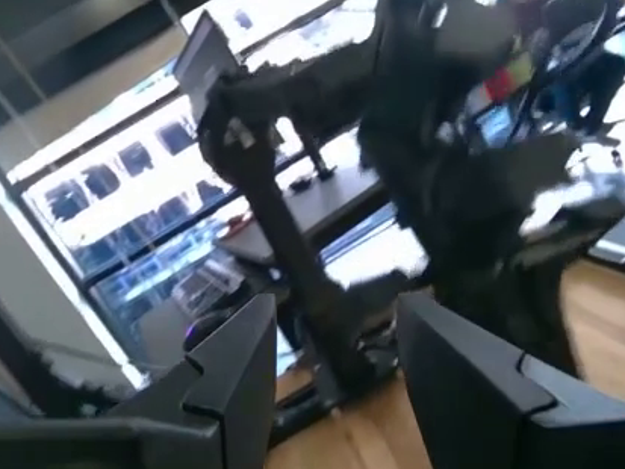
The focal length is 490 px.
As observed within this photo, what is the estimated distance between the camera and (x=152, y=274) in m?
3.656

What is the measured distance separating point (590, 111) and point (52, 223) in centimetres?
360.0

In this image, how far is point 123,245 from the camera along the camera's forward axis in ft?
11.735

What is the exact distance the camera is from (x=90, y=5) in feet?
10.258

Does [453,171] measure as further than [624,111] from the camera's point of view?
No

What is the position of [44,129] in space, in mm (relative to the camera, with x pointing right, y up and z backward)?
(-1836, 720, -3281)

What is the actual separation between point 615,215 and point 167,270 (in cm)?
361.8

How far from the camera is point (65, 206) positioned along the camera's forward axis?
135.90 inches

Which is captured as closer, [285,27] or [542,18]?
[542,18]

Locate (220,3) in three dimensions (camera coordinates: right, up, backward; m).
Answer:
(-0.644, 1.608, -3.365)

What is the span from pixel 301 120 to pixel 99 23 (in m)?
3.396

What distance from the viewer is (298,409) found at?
0.702m

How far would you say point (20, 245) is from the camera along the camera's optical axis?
3263 mm

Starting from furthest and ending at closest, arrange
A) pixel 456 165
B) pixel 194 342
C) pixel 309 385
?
pixel 194 342 → pixel 309 385 → pixel 456 165

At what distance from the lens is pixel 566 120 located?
2.896 metres

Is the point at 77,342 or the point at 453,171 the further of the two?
the point at 77,342

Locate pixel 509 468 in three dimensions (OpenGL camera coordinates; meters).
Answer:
(0.025, -0.030, -0.063)

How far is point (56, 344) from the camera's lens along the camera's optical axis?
11.124 feet

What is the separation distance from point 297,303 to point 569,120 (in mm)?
2814

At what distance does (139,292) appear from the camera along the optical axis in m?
3.673

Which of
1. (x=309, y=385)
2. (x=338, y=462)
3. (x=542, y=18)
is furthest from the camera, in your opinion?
(x=542, y=18)

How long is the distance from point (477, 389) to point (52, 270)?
149.79 inches

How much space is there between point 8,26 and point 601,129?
12.346 feet
